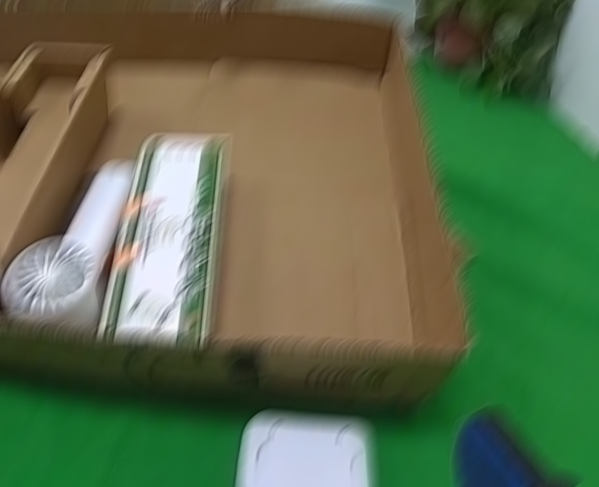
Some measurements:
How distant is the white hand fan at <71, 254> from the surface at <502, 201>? 20.0 inches
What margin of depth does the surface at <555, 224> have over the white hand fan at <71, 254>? 12.2 inches
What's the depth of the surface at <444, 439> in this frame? 12.6 inches
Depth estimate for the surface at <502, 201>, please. 25.4 inches
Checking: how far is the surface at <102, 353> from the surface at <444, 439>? 8.0 inches
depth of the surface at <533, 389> 14.4 inches
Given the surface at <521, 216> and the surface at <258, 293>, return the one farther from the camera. the surface at <521, 216>
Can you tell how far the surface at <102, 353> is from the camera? 10.7 inches
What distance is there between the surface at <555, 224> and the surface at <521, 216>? 1.7 inches
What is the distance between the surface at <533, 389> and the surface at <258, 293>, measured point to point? 8.1 inches
